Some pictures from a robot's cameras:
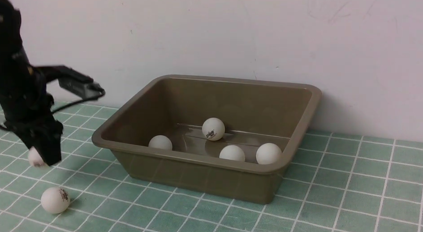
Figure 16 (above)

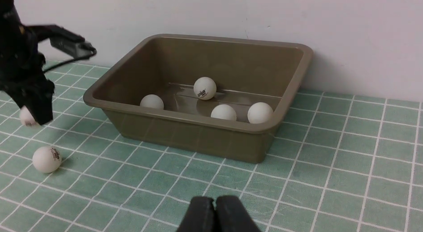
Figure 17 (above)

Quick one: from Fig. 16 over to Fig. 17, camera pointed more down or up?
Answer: down
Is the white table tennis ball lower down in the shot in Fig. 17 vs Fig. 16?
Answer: no
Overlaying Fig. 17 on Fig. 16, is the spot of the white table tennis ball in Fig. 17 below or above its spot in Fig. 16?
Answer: above
